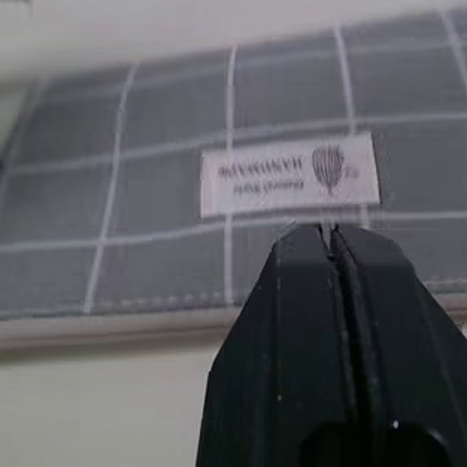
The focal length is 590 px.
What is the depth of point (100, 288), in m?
0.170
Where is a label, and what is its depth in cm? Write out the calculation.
Pixel: (287, 179)
Edges: (201, 181), (376, 168)
Size in the image = √((376 - 201)² + (181 - 168)²) = 175 px
True size ≈ 5.5 cm
Depth = focal length · true size / size in the image = 590 · 5.5 / 175 = 18.5 cm
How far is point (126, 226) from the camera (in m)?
0.184
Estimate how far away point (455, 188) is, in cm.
17.4
